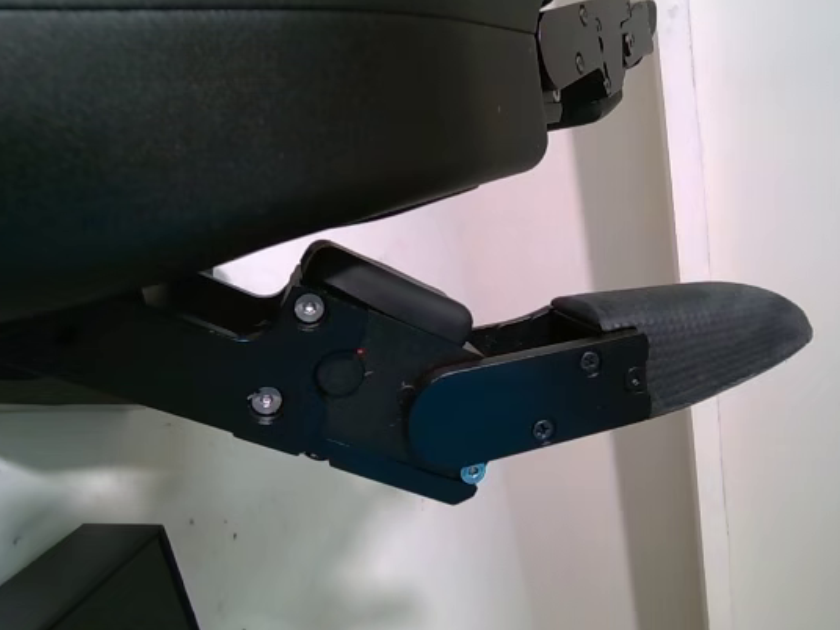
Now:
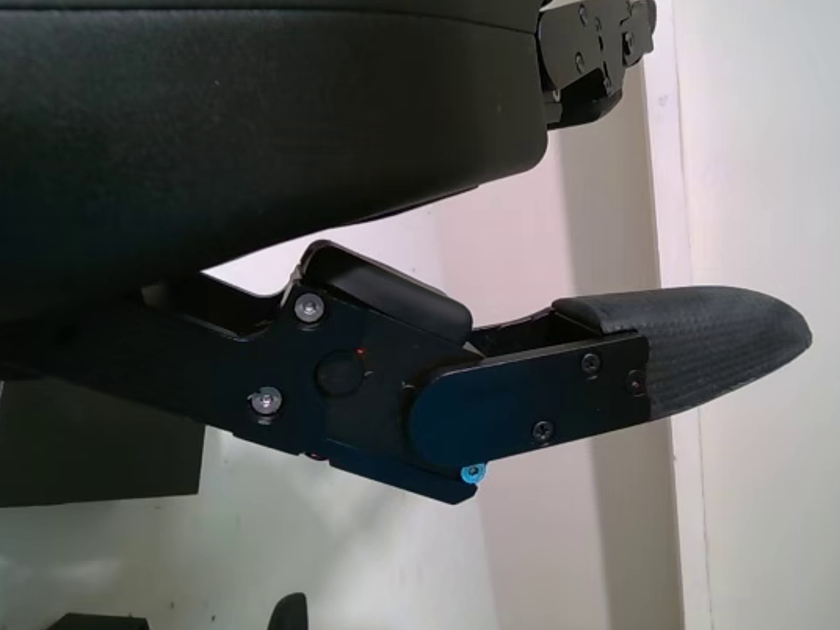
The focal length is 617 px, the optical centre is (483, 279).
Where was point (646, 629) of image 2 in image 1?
[661, 553]
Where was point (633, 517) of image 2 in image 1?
[648, 445]
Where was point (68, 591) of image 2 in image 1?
[83, 502]
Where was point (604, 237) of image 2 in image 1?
[615, 159]
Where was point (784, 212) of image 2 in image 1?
[804, 127]
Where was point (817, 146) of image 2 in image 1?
[839, 55]
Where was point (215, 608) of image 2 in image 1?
[235, 527]
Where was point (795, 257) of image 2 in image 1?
[814, 175]
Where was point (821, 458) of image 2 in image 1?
[838, 380]
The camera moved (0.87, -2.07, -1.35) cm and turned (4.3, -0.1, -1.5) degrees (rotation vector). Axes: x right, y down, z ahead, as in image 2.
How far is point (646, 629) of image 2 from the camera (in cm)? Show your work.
Match in image 1: (661, 553)
Lens distortion: small
Corrected for the turn = (661, 553) rotated by (-4.3, 0.1, 1.5) degrees = (661, 615)
Shift in x = 661 − 646 = 15 px
Pixels from centre = 661 − 483 = 178 px
Depth = (focal length × move right − pixels from centre × move ahead) ÷ shift = (617 × 0.87 − 178 × (-1.35)) ÷ 15 = (536.79 − (-240.3)) ÷ 15 = 777.09 ÷ 15 = 51.8 cm
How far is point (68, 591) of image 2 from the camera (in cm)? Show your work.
Match in image 1: (83, 502)
Lens distortion: small
Corrected for the turn = (83, 502) rotated by (-4.3, 0.1, 1.5) degrees = (66, 545)
Shift in y = 545 − 591 = -46 px
Pixels from centre = 545 − 279 = 266 px
Depth = (focal length × move down − pixels from centre × move ahead) ÷ shift = (617 × (-2.07) − 266 × (-1.35)) ÷ (-46) = (-1277.19 − (-359.1)) ÷ (-46) = -918.09 ÷ (-46) = 20.0 cm
